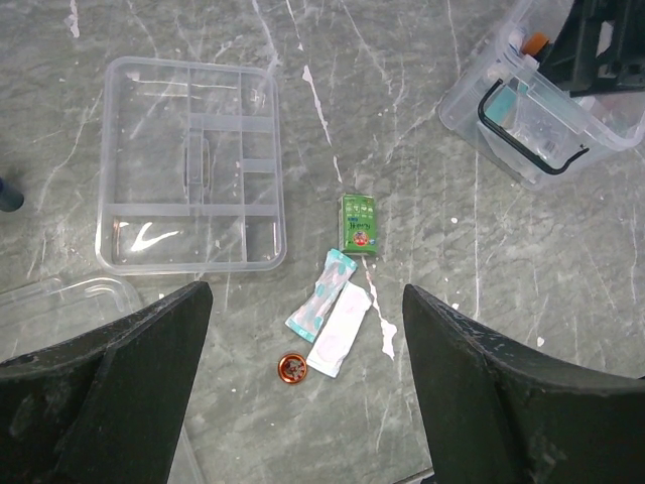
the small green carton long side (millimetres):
59
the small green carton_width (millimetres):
36
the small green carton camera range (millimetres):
383
